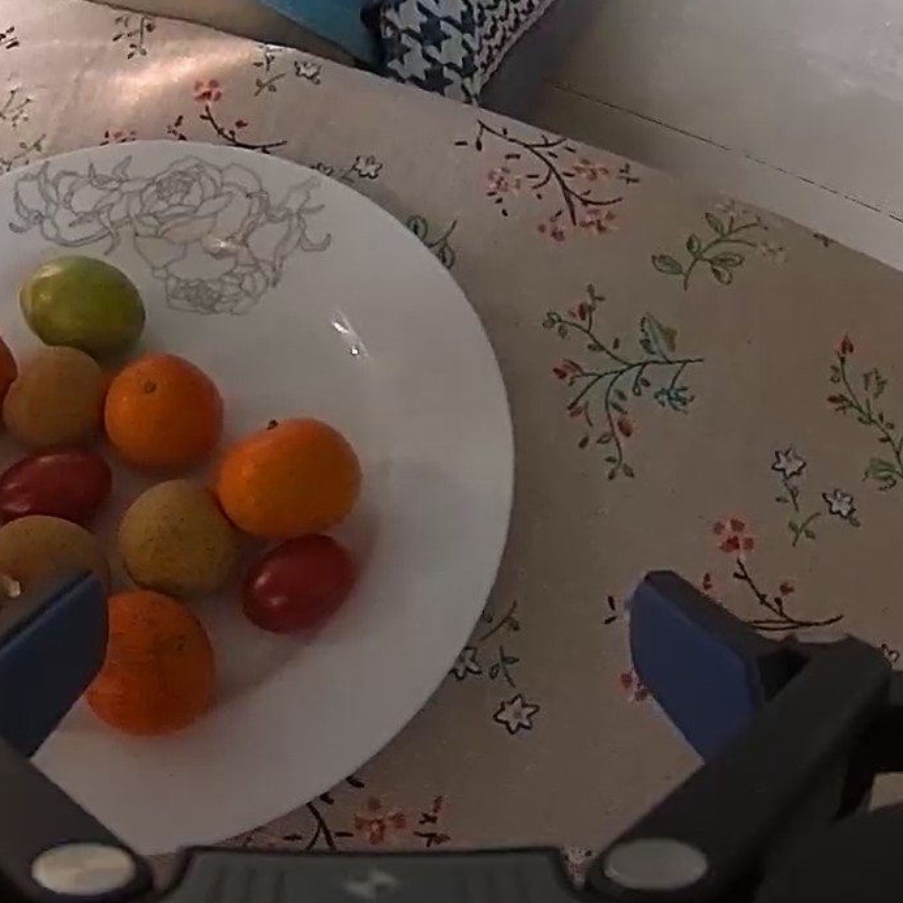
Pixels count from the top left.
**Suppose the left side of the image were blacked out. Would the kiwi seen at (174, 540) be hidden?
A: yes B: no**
A

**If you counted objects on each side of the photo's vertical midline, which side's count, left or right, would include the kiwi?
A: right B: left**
B

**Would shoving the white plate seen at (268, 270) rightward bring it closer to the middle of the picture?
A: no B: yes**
B

